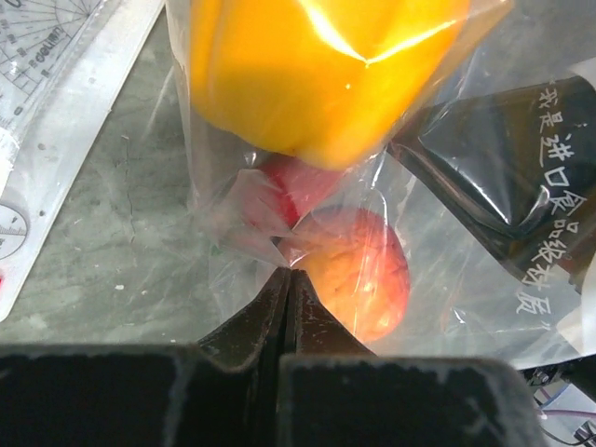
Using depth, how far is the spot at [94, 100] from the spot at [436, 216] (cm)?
19.6 cm
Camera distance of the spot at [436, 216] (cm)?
25.1 cm
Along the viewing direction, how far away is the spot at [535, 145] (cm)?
13.1 cm
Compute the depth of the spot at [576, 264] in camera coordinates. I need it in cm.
12.8 cm
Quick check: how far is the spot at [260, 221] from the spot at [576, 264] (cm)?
11.6 cm
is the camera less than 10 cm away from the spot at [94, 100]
nope
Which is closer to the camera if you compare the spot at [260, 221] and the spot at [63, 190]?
the spot at [63, 190]
